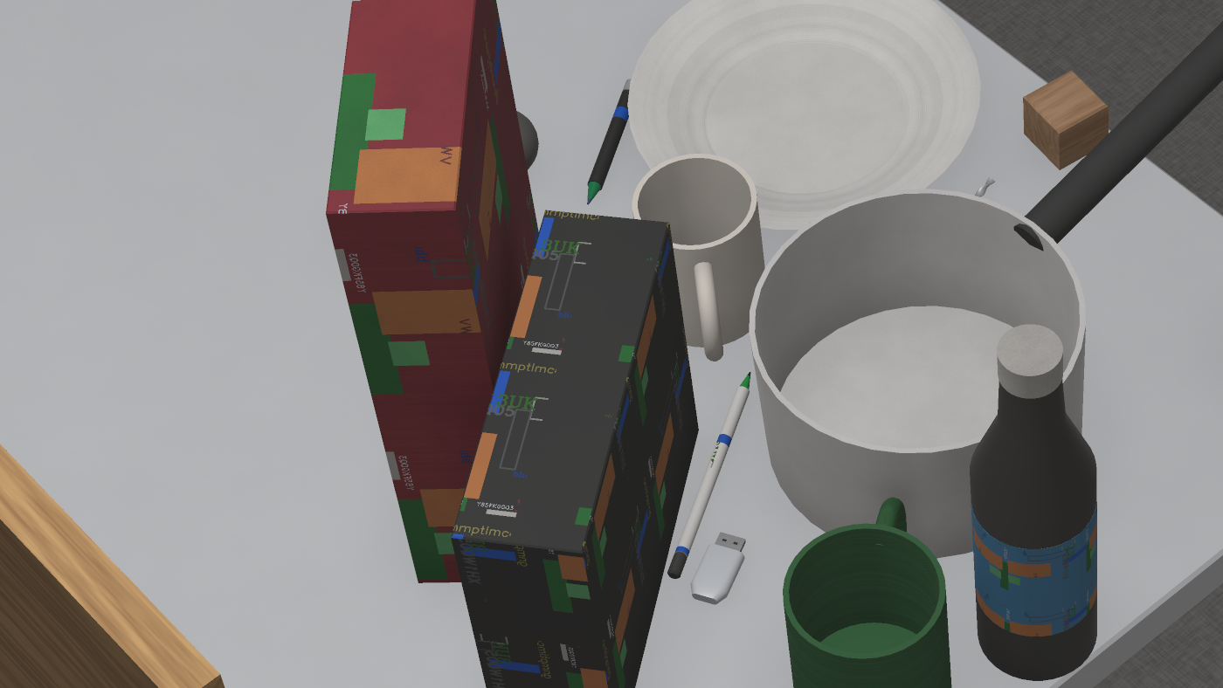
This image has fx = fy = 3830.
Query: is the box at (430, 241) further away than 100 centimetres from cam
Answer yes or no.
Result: Yes.
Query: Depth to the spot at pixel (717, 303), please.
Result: About 203 centimetres.
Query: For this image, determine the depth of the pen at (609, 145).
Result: About 214 centimetres.
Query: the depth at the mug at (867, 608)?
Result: About 193 centimetres.
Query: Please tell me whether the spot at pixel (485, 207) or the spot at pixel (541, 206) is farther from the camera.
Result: The spot at pixel (541, 206).
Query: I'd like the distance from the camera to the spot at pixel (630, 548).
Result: About 188 centimetres.
